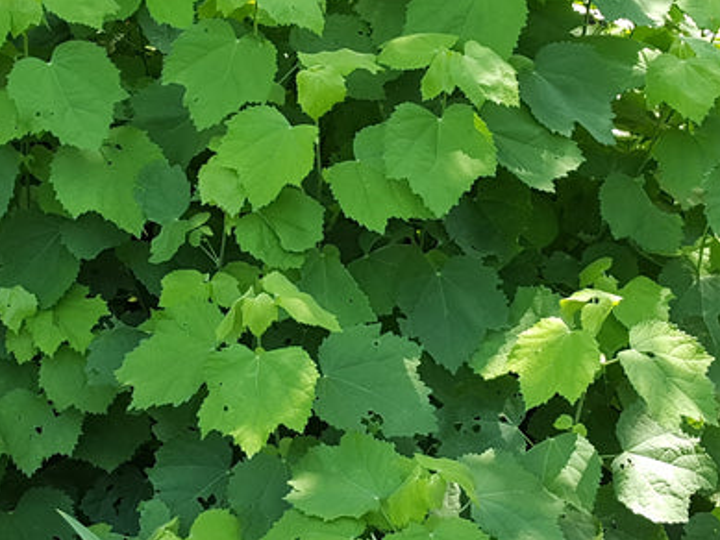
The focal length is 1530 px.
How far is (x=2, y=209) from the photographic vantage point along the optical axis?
225 cm

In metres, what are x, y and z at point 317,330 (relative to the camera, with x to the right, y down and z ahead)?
(-0.06, 0.09, 2.32)

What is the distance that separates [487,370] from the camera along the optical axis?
225cm

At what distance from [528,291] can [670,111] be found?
410mm

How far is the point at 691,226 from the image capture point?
2604mm

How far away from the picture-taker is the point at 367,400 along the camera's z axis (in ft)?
6.94

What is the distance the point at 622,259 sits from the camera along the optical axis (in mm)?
2566

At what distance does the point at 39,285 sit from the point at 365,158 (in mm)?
526

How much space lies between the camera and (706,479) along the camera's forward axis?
2.26m

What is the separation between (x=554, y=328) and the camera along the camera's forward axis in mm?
2238

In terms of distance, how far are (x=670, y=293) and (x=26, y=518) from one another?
1.06m

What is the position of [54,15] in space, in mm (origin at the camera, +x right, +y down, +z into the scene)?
(-479, -400, 2384)

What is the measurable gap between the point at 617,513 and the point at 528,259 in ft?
1.50

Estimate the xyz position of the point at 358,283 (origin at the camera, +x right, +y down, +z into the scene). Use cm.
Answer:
(0, 2, 235)

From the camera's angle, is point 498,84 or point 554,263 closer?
point 498,84

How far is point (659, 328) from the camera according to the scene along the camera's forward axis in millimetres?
2294

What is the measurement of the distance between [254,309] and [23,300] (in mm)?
381

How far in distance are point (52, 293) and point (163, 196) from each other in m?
0.23

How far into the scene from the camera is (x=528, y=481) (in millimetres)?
2116

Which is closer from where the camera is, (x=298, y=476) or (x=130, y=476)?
(x=298, y=476)
